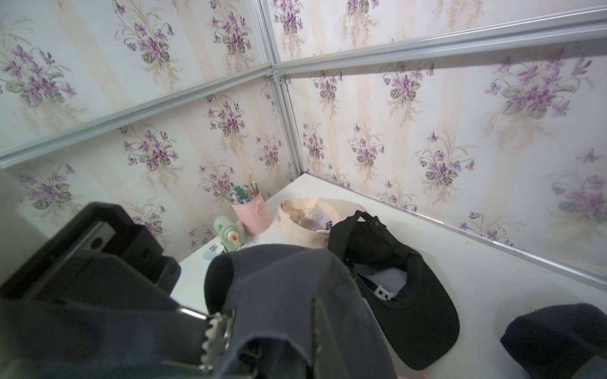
does the black cap at 400,295 sit further than 9 in away from the lens
Write 1 for yes and 0 for no.

1

Which is the closer of the two, point 169,53 or point 495,254?

point 495,254

What depth would a depth sensor at the camera report for point 62,154? Report lengths in inches. Roughly is fine.

19

which is nearer, point 347,137 or point 425,361

point 425,361

How far away from the viewer does point 289,228 sit? Report lengths in inches. Roughly is fine.

20

Please estimate how far the black cap at 400,295 lies from point 347,137. Report lengths in inches. Roughly is fine.

18

Depth estimate for point 405,169, please. Report lengths in inches. Roughly is fine.

23

